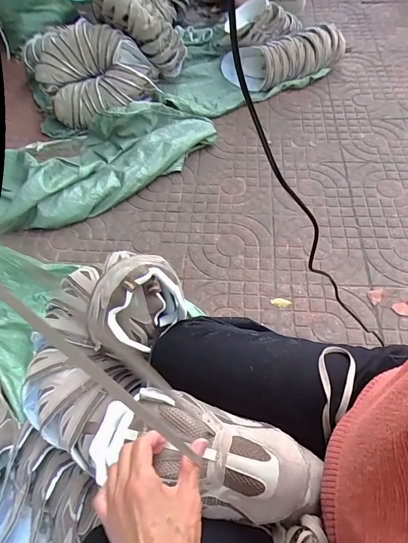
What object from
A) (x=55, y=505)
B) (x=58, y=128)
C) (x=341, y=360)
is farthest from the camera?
(x=58, y=128)

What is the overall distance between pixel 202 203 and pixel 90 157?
403 mm

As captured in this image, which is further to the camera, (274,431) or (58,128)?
(58,128)

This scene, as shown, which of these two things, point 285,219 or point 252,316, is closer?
point 252,316

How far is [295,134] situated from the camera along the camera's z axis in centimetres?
127.0

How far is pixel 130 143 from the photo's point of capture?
1.185 m

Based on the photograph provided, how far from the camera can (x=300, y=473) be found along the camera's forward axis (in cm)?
36.4

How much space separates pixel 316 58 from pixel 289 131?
330 mm

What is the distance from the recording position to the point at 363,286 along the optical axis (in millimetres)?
938

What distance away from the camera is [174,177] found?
1.150 m

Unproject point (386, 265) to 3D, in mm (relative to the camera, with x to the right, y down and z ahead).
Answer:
(495, -17, 973)

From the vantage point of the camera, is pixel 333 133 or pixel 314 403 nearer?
pixel 314 403

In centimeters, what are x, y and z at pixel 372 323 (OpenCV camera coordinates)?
(41.5, 12.7, 88.0)

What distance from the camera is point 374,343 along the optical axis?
0.846 metres

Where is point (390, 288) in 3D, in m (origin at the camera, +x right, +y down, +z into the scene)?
(0.485, 0.045, 0.932)

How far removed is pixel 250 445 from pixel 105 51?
1195 mm

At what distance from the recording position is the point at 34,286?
3.000ft

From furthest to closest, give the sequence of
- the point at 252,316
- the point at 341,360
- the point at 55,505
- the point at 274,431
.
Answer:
the point at 252,316, the point at 55,505, the point at 341,360, the point at 274,431

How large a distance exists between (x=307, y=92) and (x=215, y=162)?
0.517m

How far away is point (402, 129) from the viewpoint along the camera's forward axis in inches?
50.30

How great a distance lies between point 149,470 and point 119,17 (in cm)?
122.8

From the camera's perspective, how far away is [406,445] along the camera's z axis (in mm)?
209

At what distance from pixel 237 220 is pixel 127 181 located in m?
0.346
